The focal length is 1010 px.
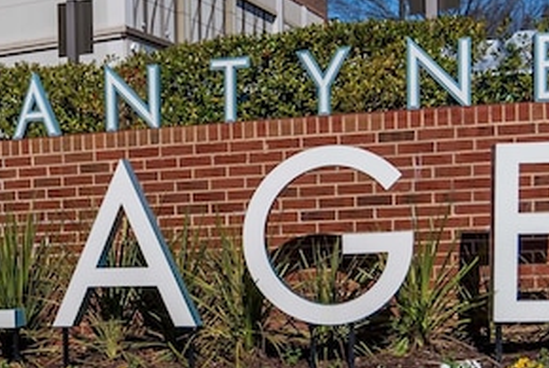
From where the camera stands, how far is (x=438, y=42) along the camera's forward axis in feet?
25.8

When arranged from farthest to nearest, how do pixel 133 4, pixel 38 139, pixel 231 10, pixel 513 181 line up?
pixel 231 10 > pixel 133 4 > pixel 38 139 > pixel 513 181

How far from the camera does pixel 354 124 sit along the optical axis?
719 centimetres

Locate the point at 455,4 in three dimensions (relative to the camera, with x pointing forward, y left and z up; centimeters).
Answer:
(807, -141, 141)

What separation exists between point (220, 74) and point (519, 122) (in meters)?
2.45

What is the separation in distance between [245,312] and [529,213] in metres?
1.88

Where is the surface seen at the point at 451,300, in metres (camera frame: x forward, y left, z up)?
(6.82, -1.14, -0.75)

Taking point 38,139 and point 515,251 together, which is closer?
point 515,251

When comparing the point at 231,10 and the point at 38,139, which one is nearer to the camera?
the point at 38,139

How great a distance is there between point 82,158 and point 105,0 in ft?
67.8

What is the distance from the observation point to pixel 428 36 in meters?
7.91

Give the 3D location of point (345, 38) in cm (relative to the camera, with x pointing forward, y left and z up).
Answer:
(826, -57, 118)

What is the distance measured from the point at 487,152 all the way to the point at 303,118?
127cm

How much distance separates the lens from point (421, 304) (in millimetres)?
6594

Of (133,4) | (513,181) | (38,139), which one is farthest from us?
(133,4)

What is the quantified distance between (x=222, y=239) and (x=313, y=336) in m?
0.95

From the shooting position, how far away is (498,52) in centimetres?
785

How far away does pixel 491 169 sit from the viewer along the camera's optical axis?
6.87 metres

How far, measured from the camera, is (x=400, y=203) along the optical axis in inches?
280

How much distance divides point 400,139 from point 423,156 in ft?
0.63

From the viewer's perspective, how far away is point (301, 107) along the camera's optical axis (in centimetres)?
822

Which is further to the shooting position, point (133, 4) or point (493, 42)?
point (133, 4)

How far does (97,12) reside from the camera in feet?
91.1
